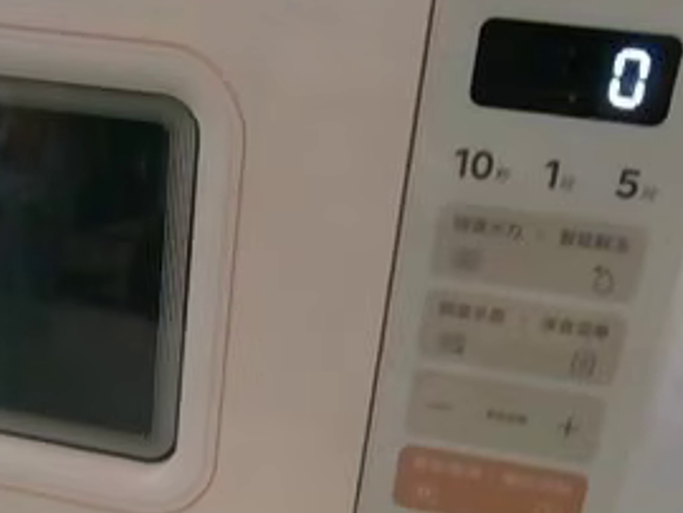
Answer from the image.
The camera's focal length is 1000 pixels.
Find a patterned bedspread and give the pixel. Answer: This photo doesn't show any patterned bedspread.
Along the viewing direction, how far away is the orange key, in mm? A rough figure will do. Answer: I'd estimate 315 mm.
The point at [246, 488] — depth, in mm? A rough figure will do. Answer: Depth: 328 mm.
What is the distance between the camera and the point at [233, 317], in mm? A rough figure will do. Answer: Approximately 313 mm.
